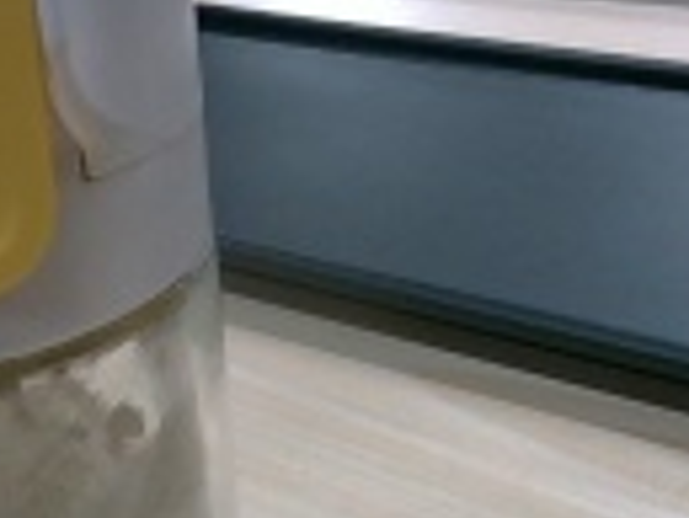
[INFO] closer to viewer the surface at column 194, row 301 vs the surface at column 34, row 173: the surface at column 34, row 173
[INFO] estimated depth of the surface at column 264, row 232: 32.1 cm
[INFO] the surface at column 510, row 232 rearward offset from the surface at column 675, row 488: 8.9 cm
